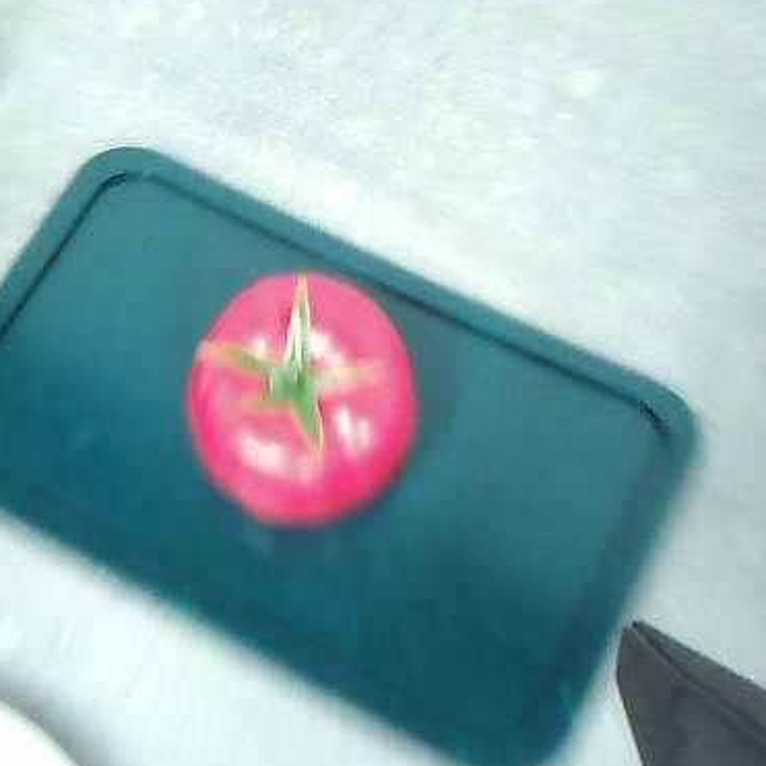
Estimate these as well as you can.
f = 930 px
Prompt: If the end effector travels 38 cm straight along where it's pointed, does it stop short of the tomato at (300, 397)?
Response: Nope.

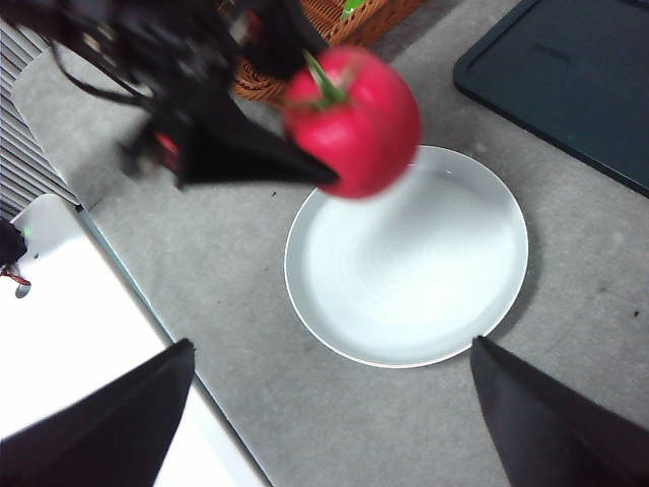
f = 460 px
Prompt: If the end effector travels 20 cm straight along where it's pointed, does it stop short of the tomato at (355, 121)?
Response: Nope.

